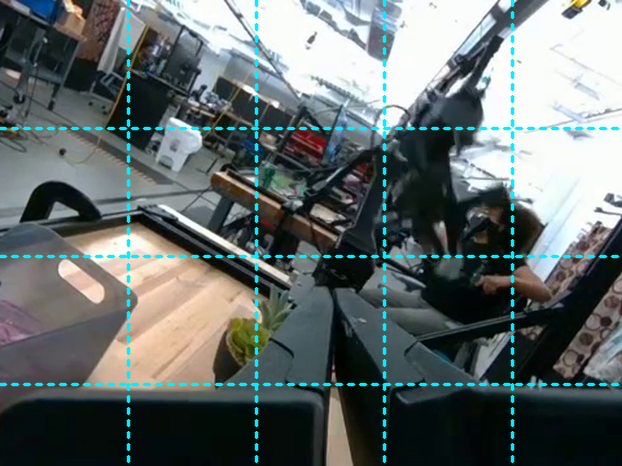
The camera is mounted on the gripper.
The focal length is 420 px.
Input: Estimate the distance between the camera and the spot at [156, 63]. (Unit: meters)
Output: 5.05
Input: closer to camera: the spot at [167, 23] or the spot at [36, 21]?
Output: spot at [36, 21]
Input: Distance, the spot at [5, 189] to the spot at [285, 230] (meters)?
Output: 2.03
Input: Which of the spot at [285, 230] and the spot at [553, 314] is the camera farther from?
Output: spot at [285, 230]
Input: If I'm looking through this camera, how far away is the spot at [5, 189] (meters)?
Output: 2.60
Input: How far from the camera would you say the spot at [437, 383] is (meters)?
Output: 0.06
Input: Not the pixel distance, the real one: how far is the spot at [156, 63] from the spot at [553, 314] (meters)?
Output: 5.39
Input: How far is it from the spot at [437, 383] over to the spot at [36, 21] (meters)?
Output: 4.80
